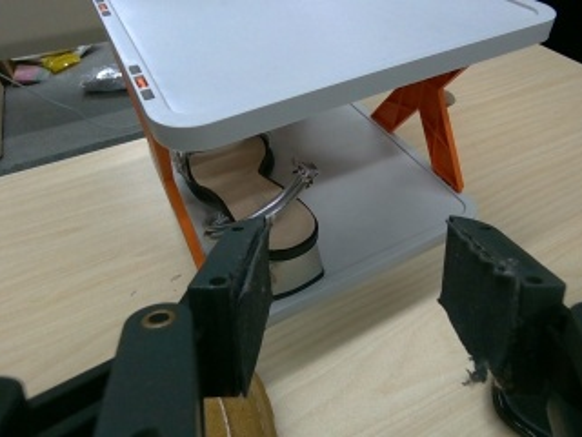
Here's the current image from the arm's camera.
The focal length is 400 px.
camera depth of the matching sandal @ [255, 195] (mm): 303
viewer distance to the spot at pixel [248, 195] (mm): 305
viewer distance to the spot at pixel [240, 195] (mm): 307
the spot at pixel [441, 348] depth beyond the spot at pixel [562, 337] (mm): 204
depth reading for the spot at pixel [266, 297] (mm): 97
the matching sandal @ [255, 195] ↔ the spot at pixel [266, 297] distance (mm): 210
